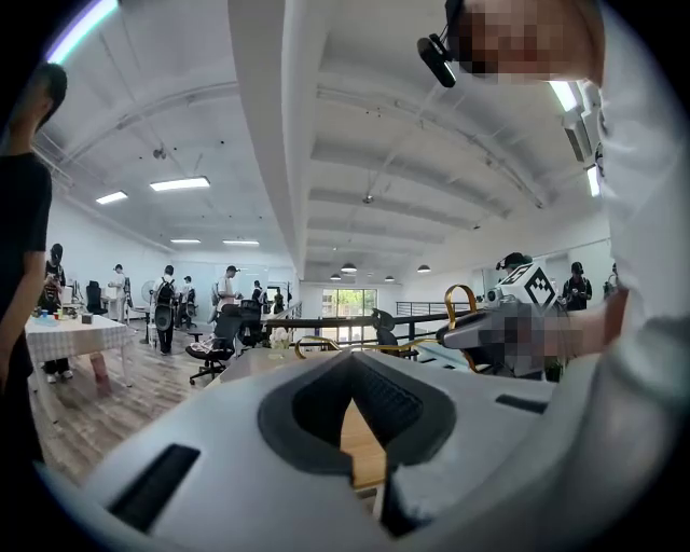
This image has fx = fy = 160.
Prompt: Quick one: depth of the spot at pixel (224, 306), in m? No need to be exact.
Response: 2.21 meters

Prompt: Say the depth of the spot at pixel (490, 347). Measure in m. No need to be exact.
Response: 0.17 meters

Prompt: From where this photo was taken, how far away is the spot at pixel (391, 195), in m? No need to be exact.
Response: 3.74 meters

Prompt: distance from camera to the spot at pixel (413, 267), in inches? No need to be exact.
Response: 243 inches

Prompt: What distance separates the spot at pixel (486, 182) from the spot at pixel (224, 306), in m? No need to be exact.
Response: 5.70 meters

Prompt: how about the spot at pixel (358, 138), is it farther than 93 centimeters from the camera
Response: Yes

